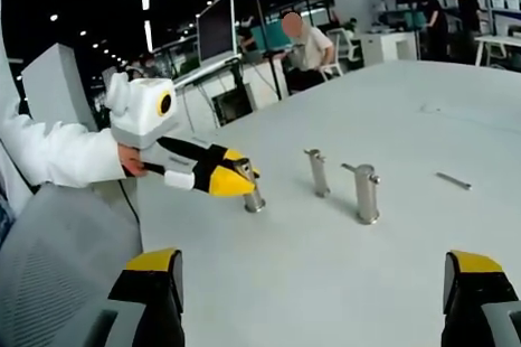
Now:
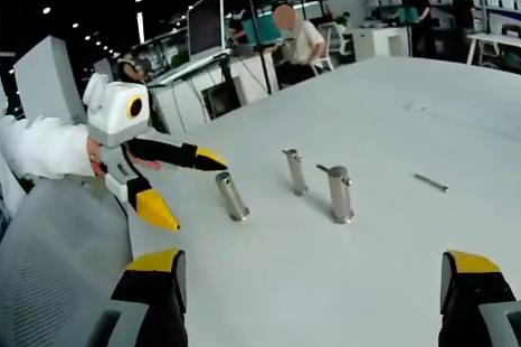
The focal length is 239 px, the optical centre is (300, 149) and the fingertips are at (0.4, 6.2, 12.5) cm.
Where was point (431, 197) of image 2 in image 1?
[454, 195]
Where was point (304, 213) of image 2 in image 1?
[327, 214]
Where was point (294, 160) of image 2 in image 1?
[317, 160]
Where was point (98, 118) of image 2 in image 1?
[126, 120]
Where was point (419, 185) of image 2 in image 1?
[442, 183]
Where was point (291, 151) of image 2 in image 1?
[313, 151]
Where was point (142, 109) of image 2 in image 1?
[171, 105]
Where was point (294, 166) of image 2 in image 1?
[317, 166]
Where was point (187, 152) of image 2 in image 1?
[214, 154]
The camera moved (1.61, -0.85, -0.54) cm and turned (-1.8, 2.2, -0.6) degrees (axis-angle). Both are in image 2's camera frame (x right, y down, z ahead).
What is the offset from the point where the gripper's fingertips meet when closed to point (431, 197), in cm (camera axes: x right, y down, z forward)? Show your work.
Match in image 1: (454, 195)
Lens distortion: too large to triangulate
Depth ~ 25.1 cm
Right of the camera ~ 15.6 cm
Down from the camera ~ 5.7 cm
From the fingertips = (right, down, depth) - fingertips = (15.6, 5.7, 25.1) - (0.4, 6.2, 12.5) = (15.2, -0.5, 12.6) cm
Between the fingers? no
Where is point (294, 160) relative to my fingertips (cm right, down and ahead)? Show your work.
Match in image 1: (317, 160)
Lens distortion: small
Without the rotation = (317, 160) rotated by (1.8, -2.2, 0.6) degrees = (308, 153)
Shift in x = 308 - 294 = 14 px
Pixels from centre = 308 - 300 = 8 px
Depth = (focal length * move right - pixels from centre * move ahead) / shift = (239 * 1.61 - 8 * (-0.54)) / 14 = (384.79 - (-4.32)) / 14 = 389.11 / 14 = 27.8 cm
Right of the camera = (x - centre x) * depth / focal length = (294 - 300) * 27.8 / 239 = -0.7 cm
Down from the camera = (y - centre y) * depth / focal length = (160 - 149) * 27.8 / 239 = 1.3 cm
From the fingertips = (right, down, depth) - fingertips = (-0.7, 1.3, 27.8) - (0.4, 6.2, 12.5) = (-1.1, -4.9, 15.3) cm
Between the fingers? no
